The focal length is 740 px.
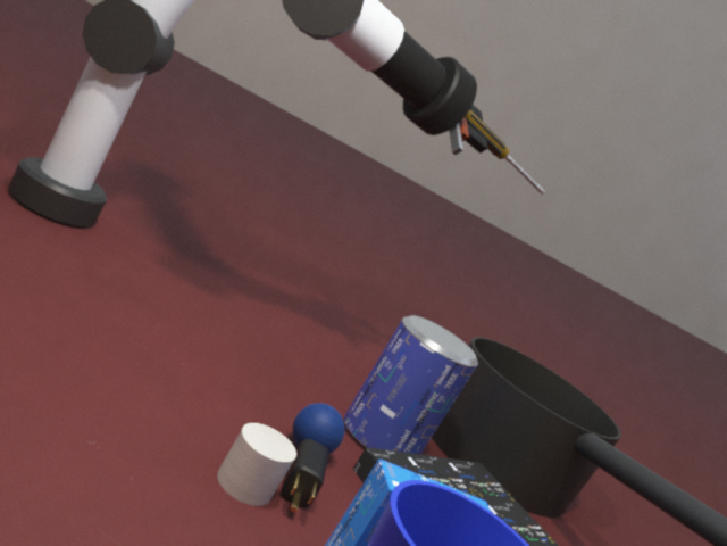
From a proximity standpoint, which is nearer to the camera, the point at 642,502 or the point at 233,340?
the point at 233,340

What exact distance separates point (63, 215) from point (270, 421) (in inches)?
12.08

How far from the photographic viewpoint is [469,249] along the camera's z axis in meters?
2.335

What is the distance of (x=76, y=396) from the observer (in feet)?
1.544

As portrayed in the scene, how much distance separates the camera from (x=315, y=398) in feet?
2.175

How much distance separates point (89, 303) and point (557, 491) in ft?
1.464

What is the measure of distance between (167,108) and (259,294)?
39.82 inches

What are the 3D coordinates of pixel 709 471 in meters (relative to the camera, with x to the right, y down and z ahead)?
(0.582, 0.334, 1.247)

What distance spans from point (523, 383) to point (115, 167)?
2.002 feet

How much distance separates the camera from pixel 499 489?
63.7 cm

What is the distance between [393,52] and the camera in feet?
2.076

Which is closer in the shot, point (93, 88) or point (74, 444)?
point (74, 444)

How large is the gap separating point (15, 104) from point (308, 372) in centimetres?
63.7

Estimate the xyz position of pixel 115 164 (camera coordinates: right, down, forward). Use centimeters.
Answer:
(-34.4, -15.0, 102.7)

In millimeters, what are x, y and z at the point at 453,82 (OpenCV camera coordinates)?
(81, -171, 666)

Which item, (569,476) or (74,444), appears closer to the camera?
(74,444)

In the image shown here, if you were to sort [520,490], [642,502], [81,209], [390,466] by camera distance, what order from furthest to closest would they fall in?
[642,502] > [81,209] > [520,490] > [390,466]

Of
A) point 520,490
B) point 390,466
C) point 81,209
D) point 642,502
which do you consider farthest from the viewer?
point 642,502

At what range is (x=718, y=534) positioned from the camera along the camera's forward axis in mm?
522

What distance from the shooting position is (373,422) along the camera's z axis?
0.614m

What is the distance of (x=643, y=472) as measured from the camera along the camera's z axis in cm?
59.6

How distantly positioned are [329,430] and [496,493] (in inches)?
6.91

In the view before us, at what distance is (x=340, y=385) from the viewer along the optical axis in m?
0.724
